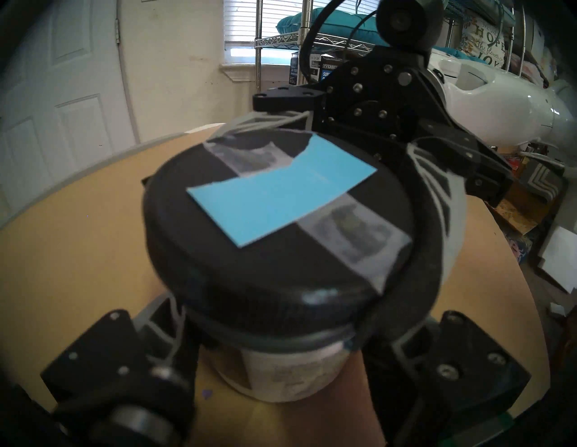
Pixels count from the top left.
what depth is pixel [230, 13] at
Give it in cm.
=> 77.0
Need depth of pixel [124, 147] from the camera. Give it in cm.
=> 90.1
Estimate the camera's range to pixel [168, 329]. Give it in cm.
=> 7.0
